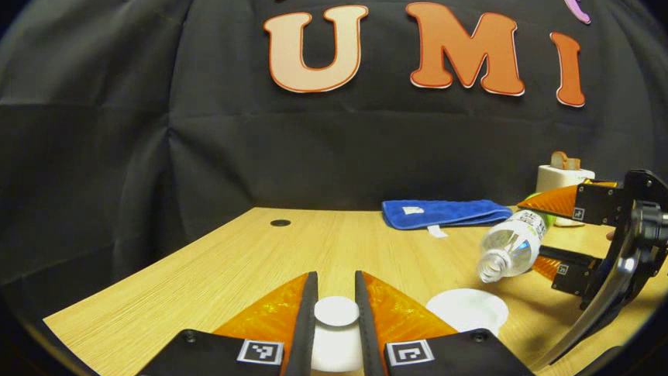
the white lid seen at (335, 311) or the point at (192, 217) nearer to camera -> white lid seen at (335, 311)
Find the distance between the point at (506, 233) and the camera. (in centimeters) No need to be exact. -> 21
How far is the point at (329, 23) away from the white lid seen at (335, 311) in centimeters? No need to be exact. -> 76
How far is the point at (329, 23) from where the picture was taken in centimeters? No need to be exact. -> 57
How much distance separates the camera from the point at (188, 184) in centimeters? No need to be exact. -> 70
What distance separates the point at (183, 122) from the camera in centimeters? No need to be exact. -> 65
